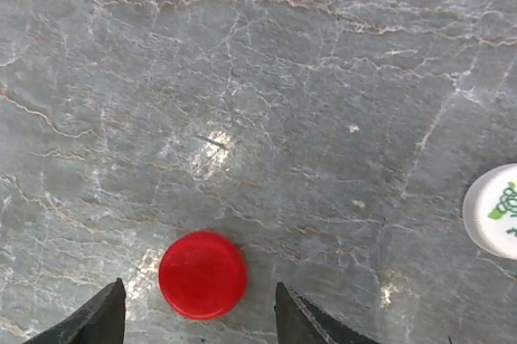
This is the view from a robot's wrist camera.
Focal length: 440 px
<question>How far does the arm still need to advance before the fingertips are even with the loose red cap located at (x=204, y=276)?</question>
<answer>0.009 m</answer>
